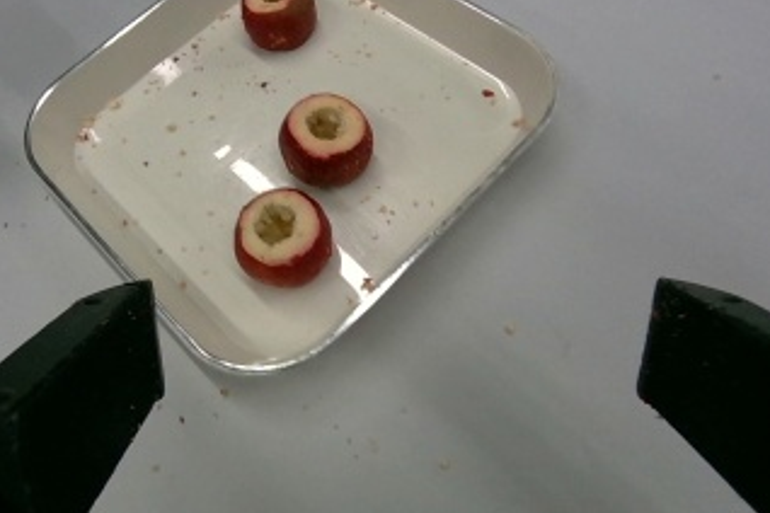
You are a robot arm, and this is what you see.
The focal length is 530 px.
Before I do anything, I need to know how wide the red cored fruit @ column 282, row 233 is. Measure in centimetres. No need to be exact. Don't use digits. Three centimetres
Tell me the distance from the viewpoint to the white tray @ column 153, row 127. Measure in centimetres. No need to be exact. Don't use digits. Twenty centimetres
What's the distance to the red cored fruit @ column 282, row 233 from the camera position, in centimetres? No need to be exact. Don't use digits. Sixteen centimetres
